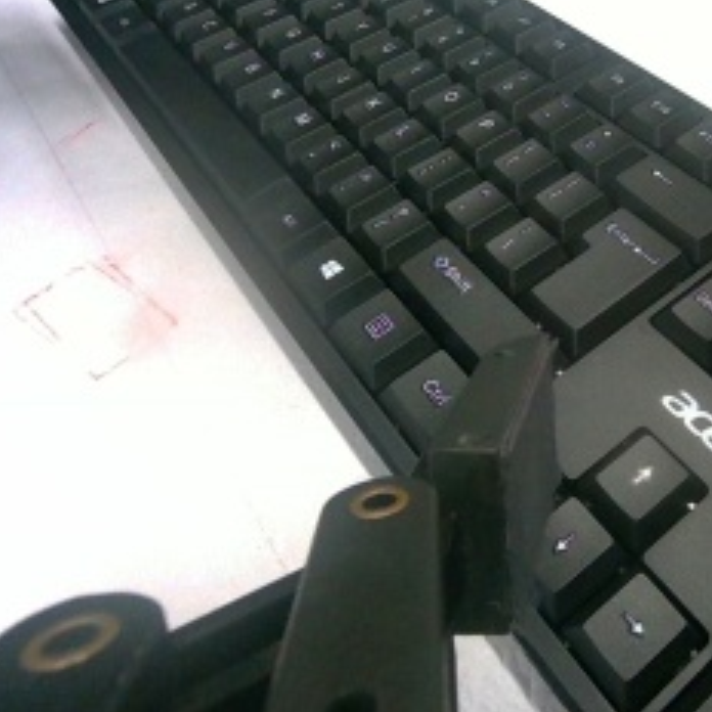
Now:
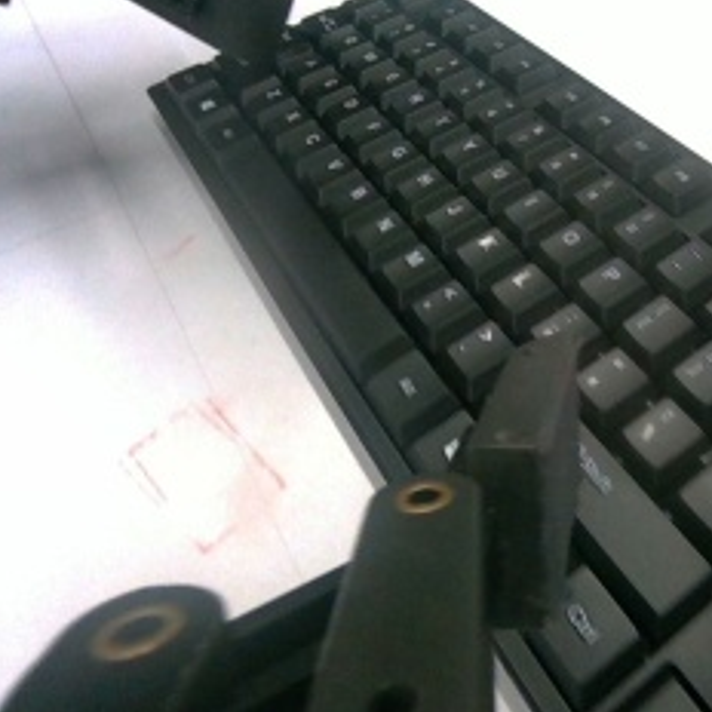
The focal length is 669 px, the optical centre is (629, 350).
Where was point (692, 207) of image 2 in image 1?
[569, 72]
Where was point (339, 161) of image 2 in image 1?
[235, 42]
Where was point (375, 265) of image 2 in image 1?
[267, 129]
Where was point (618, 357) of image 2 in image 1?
[487, 190]
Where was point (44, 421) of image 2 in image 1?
out of view
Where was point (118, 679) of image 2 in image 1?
on the gripper
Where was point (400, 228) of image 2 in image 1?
[291, 96]
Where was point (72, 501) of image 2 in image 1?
out of view
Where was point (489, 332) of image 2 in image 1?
[370, 176]
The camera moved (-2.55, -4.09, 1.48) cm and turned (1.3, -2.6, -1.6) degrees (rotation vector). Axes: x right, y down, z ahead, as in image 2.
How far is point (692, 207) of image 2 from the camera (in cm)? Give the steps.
In image 1: (569, 72)
Lens distortion: small
Corrected for the turn = (569, 72) rotated by (-1.3, 2.6, 1.6) degrees = (607, 89)
Shift in y = 89 - 207 = -118 px
Pixels from centre = 89 - 350 = -261 px
Depth = (focal length · move down - pixels from centre · move ahead) / shift = (669 · (-4.09) - (-261) · 1.48) / (-118) = (-2736.21 - (-386.28)) / (-118) = -2349.93 / (-118) = 19.9 cm
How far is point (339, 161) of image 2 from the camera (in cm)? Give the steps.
In image 1: (235, 42)
Lens distortion: small
Corrected for the turn = (235, 42) rotated by (-1.3, 2.6, 1.6) degrees = (287, 57)
Shift in y = 57 - 161 = -104 px
Pixels from centre = 57 - 350 = -293 px
Depth = (focal length · move down - pixels from centre · move ahead) / shift = (669 · (-4.09) - (-293) · 1.48) / (-104) = (-2736.21 - (-433.64)) / (-104) = -2302.57 / (-104) = 22.1 cm
